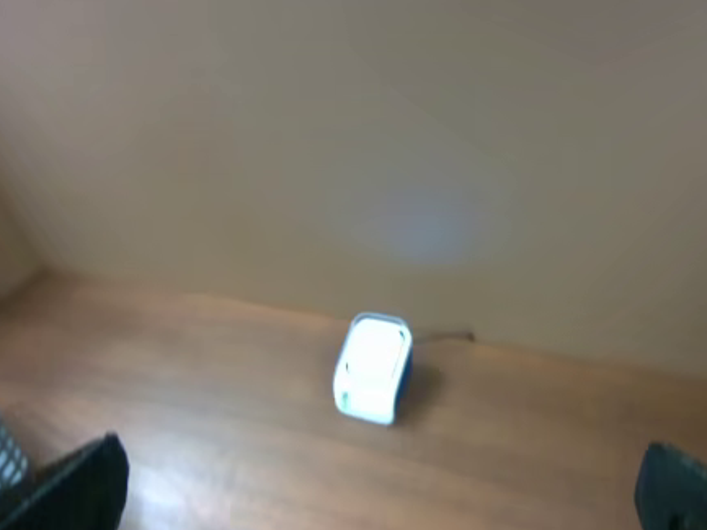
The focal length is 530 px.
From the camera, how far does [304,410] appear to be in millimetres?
782

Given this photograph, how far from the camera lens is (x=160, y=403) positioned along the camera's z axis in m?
0.829

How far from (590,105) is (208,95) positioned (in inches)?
19.14

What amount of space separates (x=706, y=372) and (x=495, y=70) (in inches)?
20.69

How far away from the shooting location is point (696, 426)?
26.75 inches

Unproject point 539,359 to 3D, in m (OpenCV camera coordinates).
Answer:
(0.289, 0.146, 0.802)

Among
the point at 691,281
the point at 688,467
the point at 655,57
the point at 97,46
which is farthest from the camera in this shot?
the point at 97,46

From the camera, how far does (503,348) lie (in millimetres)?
829

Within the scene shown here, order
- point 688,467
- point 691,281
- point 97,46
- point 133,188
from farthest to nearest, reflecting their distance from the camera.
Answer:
point 133,188, point 97,46, point 691,281, point 688,467

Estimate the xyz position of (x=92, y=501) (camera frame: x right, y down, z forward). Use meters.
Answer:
(-0.041, 0.038, 0.085)

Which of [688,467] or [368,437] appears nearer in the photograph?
[688,467]

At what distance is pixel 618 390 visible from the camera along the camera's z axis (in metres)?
0.741

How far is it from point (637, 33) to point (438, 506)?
567mm

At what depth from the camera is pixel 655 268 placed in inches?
25.45

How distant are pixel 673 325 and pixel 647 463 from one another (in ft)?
2.340

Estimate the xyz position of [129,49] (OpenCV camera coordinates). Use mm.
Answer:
(-300, -291, 731)

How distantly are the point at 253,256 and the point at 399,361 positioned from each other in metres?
0.323

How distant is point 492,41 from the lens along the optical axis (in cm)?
55.1

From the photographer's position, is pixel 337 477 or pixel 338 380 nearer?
pixel 337 477

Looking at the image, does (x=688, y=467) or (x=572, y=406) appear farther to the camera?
(x=572, y=406)

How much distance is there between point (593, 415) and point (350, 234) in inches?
16.98

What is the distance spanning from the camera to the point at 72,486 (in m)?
0.080

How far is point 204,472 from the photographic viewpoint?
72.1cm
